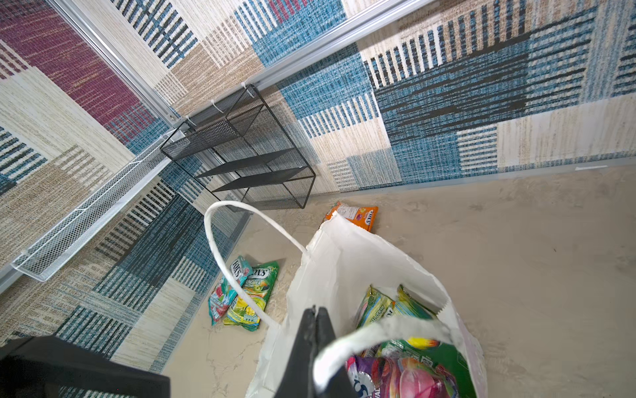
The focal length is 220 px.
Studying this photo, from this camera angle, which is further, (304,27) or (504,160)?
(504,160)

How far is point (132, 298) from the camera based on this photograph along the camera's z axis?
63.7cm

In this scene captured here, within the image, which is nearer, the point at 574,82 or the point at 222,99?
the point at 574,82

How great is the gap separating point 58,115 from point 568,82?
1.07 metres

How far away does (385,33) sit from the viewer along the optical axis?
0.41 m

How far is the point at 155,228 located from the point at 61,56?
46.4cm

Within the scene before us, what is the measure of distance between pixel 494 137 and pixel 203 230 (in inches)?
35.12

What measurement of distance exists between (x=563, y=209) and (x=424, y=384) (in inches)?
15.93

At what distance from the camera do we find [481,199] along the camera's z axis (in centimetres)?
47.3

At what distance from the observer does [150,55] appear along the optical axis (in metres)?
0.60

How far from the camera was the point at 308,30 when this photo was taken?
0.44m

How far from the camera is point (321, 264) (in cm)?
26.8

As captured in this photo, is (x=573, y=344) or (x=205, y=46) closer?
(x=573, y=344)

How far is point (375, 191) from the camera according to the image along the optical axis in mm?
644

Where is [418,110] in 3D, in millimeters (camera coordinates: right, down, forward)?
(227, -175, 485)

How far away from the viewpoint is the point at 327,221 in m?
0.27

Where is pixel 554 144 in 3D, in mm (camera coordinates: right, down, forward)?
(472, -97, 439)

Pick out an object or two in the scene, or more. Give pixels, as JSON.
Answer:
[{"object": "orange packet", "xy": [354, 216]}, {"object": "white cord handle", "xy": [378, 330]}, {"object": "green packet", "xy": [254, 308]}]
